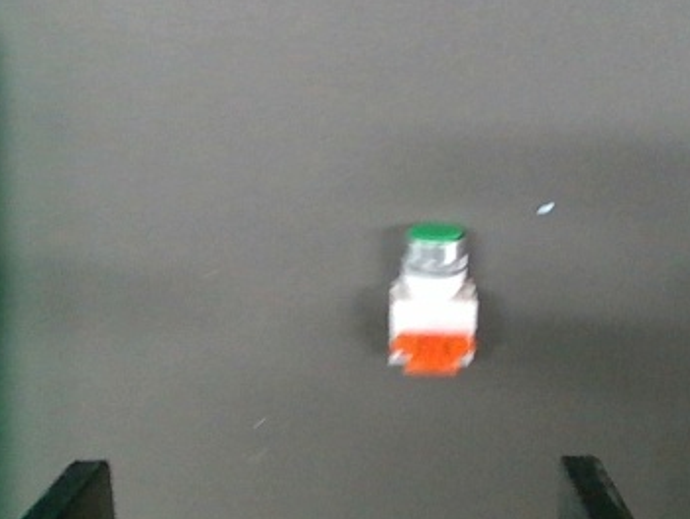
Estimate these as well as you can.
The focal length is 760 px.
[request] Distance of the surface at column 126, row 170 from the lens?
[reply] Approx. 34.8 centimetres
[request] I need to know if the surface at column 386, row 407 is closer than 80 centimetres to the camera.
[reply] Yep
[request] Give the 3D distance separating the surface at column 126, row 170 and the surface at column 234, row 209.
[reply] Approx. 5.1 centimetres
